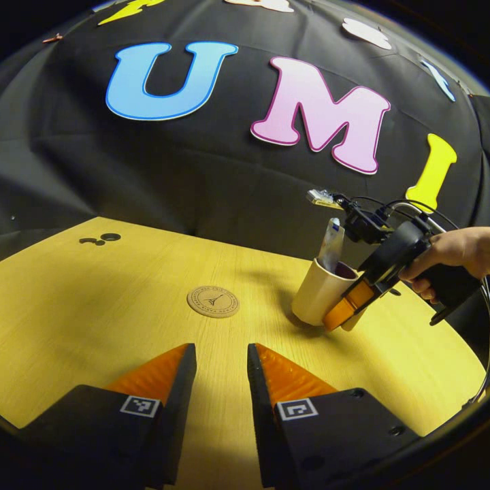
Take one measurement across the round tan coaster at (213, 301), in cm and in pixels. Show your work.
Real size ≈ 9.2 cm
Opposite edges: (186, 301), (239, 301)
Size in the image = 239 − 186 = 53 px
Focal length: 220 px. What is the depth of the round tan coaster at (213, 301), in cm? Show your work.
Depth = focal length × real size ÷ size in the image = 220 × 9.2 ÷ 53 = 38.2 cm
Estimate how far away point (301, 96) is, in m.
0.371
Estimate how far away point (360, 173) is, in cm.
46.9
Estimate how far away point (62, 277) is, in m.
0.301
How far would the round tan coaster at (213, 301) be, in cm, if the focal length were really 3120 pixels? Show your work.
Depth = focal length × real size ÷ size in the image = 3120 × 9.2 ÷ 53 = 541.6 cm
